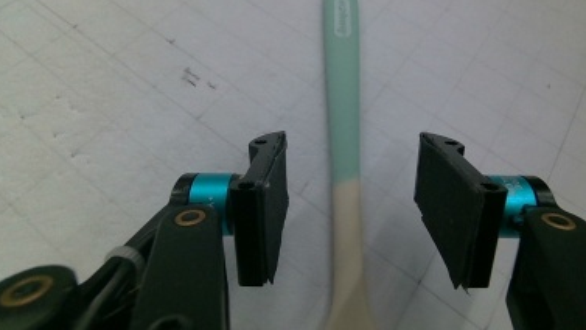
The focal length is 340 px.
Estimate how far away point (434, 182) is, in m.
0.088
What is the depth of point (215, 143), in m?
0.124
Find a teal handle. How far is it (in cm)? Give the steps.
Location: (341, 8)
Edges: (327, 77), (358, 76)
Apparent size = sqrt((358 - 327)^2 + (77 - 76)^2) = 31 px
Actual size ≈ 1.3 cm
Depth = focal length * actual size / apparent size = 340 * 1.3 / 31 = 14.3 cm
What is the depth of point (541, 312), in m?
0.063
